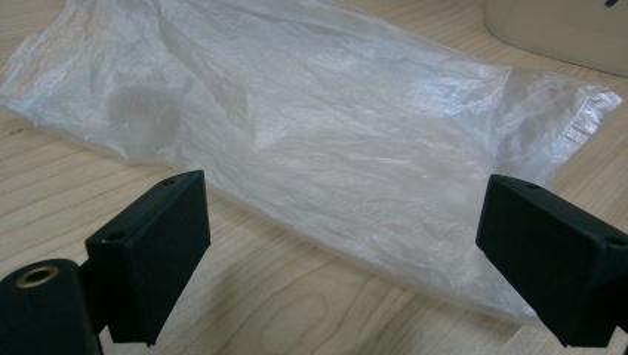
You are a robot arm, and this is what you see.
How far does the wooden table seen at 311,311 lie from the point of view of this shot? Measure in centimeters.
10.6 cm, roughly.

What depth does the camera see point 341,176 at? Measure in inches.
That's 5.5 in.

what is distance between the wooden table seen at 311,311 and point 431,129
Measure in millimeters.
Around 107 mm.

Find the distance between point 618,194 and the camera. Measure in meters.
Estimated at 0.148 m.

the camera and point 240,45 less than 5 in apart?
No

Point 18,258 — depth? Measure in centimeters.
10.8 cm, roughly.

